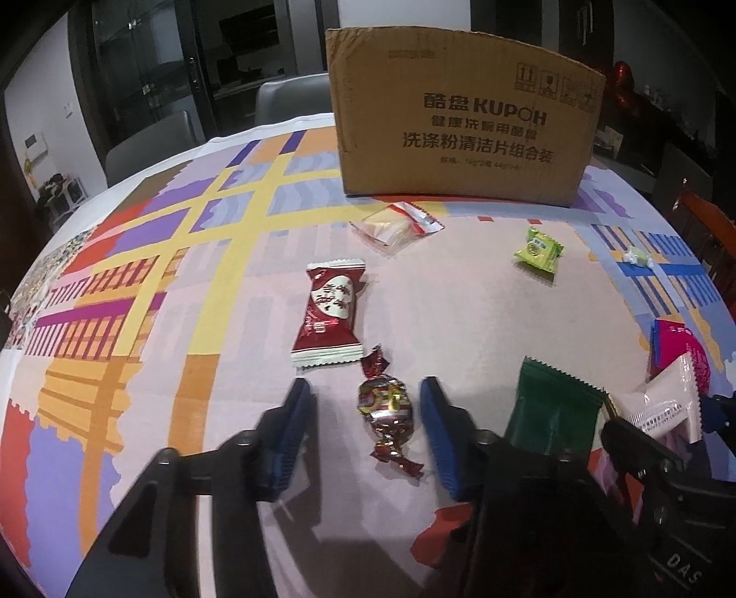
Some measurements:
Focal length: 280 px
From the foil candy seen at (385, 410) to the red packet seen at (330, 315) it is 0.053 m.
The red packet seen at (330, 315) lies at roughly 0.135 m from the camera.
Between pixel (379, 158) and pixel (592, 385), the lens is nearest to pixel (592, 385).
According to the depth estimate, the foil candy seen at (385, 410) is 0.106 m from the camera.
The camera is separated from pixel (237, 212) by 0.245 m.
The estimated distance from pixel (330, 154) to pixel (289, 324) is 0.267 m.
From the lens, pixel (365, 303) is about 0.162 m away.
